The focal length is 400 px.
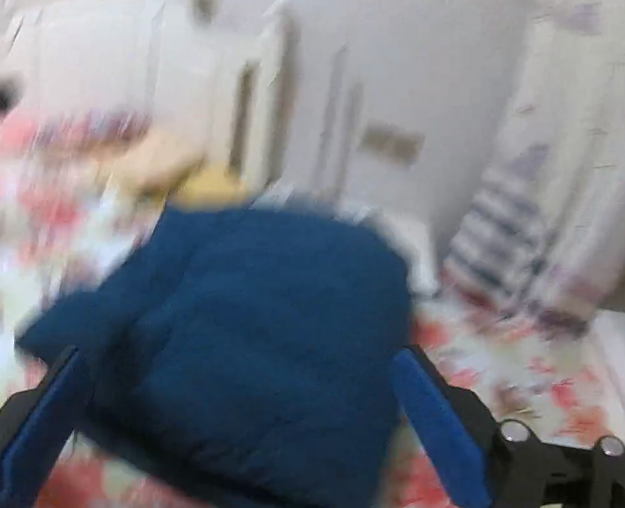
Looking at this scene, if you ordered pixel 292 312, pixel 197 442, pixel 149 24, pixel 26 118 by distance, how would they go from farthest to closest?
pixel 26 118, pixel 149 24, pixel 292 312, pixel 197 442

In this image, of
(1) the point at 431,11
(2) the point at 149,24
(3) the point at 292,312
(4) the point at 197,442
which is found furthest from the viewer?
(2) the point at 149,24

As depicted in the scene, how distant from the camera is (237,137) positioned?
123.5 centimetres

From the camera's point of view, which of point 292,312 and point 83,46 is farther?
point 83,46

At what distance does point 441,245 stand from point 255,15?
3.071ft

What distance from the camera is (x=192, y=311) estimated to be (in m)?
0.26

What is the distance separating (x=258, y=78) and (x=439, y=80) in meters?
0.54

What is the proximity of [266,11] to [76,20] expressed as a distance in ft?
2.60

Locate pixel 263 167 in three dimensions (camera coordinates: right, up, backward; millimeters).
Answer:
(-151, 274, -1229)

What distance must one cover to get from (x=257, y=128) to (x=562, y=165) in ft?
2.86

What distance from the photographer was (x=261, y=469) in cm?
20.4

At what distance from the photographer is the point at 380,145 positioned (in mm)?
1172

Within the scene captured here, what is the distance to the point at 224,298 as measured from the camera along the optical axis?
0.899 feet

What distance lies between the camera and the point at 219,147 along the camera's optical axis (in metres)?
1.25

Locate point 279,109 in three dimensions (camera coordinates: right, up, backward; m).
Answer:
(-0.092, 0.446, -1.173)

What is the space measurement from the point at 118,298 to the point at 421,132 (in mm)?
1065

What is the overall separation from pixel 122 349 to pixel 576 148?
2.597 ft

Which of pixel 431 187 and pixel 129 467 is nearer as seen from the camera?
pixel 129 467

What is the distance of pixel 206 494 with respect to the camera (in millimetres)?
217

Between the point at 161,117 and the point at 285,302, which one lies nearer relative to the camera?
the point at 285,302

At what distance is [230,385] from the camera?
224mm

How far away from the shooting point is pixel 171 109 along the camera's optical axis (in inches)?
48.67

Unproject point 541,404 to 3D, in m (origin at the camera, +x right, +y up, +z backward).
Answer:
(0.276, -0.173, -0.388)
